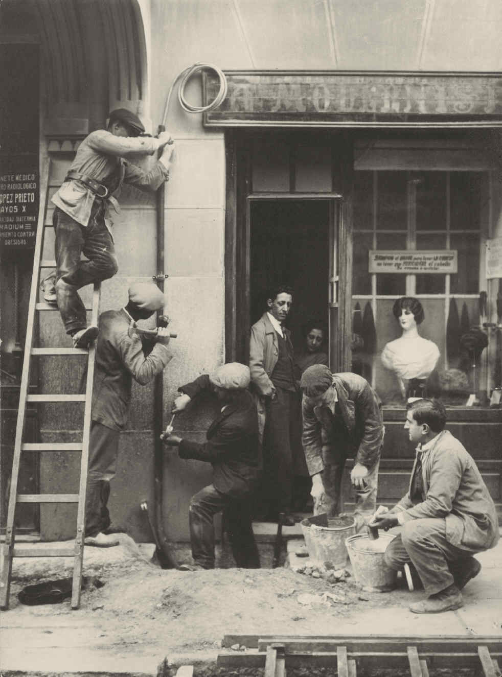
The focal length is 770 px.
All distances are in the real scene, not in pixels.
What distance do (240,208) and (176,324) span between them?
129 cm

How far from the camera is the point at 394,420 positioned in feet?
24.5

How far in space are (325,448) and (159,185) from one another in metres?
2.75

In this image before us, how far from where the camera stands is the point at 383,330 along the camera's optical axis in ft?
24.9

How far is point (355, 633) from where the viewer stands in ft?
16.1

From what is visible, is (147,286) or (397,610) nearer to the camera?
(397,610)

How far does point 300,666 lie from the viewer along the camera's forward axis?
4695 mm

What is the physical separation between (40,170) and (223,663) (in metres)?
4.60

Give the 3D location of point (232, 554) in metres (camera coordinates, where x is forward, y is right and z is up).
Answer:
(7.03, -0.16, -1.96)

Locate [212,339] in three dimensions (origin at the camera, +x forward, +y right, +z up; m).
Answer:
(7.02, -0.35, -0.01)

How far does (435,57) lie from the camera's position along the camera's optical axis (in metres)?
6.96

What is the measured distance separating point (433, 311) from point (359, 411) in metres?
1.71

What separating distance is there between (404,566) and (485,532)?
2.17 feet

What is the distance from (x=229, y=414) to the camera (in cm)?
660

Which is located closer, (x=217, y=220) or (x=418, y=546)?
(x=418, y=546)

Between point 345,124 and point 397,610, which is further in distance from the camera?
point 345,124

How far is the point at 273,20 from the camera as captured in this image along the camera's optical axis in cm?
692

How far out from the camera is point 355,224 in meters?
7.52

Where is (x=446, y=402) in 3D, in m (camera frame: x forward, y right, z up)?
(7.51, 1.90, -0.63)

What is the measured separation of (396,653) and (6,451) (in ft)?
13.6

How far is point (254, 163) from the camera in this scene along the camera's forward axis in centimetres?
739
